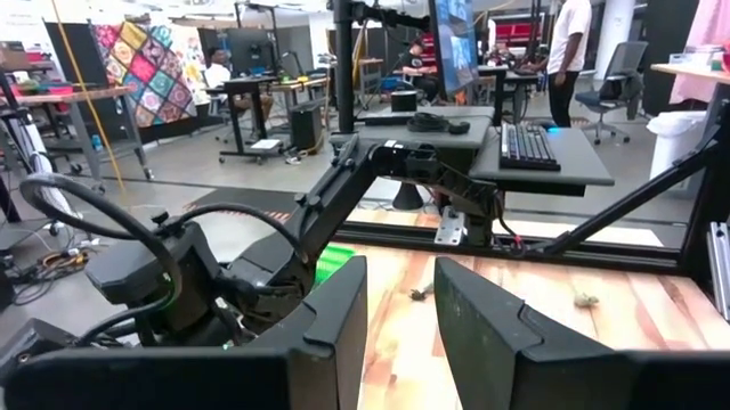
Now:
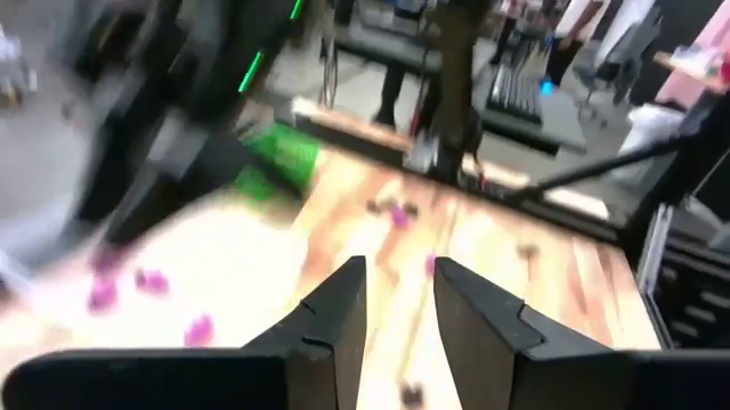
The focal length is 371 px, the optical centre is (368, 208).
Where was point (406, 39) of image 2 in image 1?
[407, 121]
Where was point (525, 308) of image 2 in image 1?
on the gripper
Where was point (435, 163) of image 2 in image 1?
[465, 234]
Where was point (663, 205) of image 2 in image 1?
[714, 225]
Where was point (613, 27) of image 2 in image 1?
[601, 50]
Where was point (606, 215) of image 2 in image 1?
[657, 242]
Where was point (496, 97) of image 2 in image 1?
[507, 154]
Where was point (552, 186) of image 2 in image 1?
[591, 230]
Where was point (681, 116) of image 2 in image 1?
[705, 114]
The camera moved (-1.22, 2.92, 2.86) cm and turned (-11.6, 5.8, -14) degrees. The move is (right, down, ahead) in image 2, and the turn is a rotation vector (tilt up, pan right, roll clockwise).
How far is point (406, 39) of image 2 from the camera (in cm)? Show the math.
Match in image 1: (407, 121)
Lens distortion: small
Corrected for the turn = (407, 121) rotated by (11.6, -5.8, 14) degrees = (402, 47)
Disparity in y = 47 - 39 = 8 px, too small to triangulate
Depth by eye ≈ 109.2 cm
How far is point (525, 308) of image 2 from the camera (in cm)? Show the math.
Match in image 1: it moves with the camera, so can't triangulate
Depth by eye ≈ 7.3 cm
